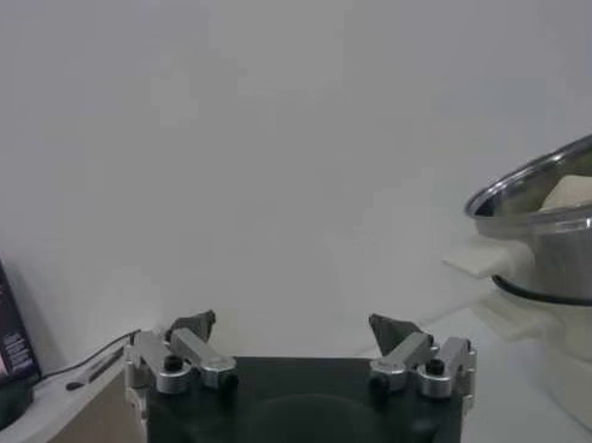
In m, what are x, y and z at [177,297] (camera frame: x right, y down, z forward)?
(-0.221, 0.142, 0.728)

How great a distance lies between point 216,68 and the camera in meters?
0.689

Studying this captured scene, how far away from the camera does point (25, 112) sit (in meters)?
0.712

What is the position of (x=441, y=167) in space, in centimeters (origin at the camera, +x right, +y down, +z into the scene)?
(24.8, -9.1, 68.7)

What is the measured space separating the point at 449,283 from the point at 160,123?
584mm

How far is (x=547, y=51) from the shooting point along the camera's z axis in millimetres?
660

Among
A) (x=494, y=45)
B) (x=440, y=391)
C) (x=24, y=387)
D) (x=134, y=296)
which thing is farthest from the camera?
(x=134, y=296)

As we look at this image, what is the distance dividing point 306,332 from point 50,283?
1.640 feet

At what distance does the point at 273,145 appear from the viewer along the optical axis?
0.696m

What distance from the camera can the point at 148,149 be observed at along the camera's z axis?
70.7 cm

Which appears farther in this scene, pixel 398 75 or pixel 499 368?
pixel 398 75

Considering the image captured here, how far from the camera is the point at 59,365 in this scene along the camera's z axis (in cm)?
74.8

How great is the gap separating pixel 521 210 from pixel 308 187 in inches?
13.50

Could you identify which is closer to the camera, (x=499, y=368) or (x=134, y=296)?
(x=499, y=368)

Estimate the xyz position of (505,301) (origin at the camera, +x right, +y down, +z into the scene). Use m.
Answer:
(0.185, 0.071, 0.356)

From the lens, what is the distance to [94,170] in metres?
0.714

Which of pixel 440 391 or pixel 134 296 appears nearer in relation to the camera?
pixel 440 391

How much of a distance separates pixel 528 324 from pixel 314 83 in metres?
0.507

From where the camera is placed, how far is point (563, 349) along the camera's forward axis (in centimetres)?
32.4

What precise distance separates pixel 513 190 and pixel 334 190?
11.87 inches

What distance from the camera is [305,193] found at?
0.701m

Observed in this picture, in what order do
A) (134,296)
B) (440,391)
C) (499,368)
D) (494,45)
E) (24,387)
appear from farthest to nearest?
(134,296), (494,45), (24,387), (499,368), (440,391)

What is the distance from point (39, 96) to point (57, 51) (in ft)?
0.295
